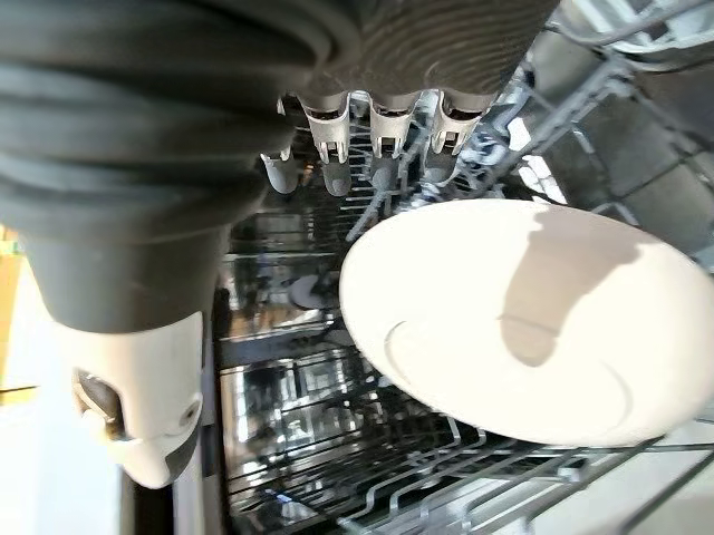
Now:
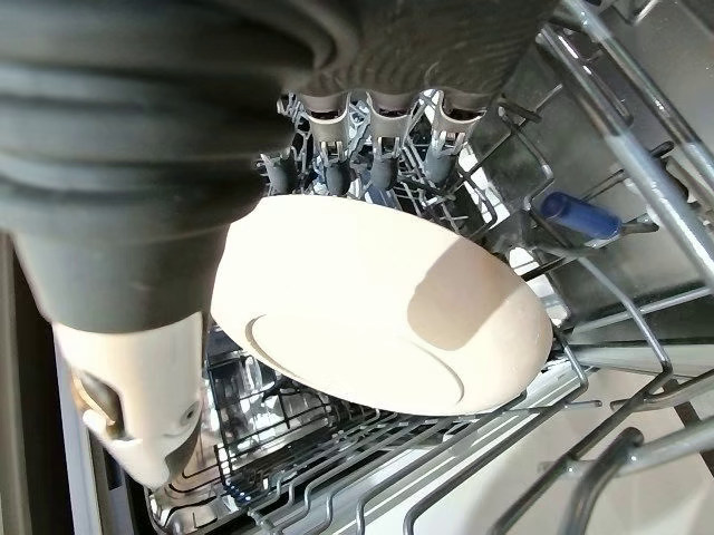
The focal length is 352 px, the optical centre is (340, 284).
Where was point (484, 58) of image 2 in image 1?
on the gripper
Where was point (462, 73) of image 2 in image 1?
on the gripper
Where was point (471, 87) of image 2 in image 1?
on the gripper
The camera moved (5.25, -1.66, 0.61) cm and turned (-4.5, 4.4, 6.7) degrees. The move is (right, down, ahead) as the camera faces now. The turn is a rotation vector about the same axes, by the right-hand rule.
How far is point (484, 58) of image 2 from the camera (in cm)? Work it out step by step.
In image 1: it moves with the camera, so can't triangulate
Depth by eye ≈ 7.2 cm
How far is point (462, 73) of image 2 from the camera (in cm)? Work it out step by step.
In image 1: it moves with the camera, so can't triangulate
Depth by eye ≈ 7.6 cm
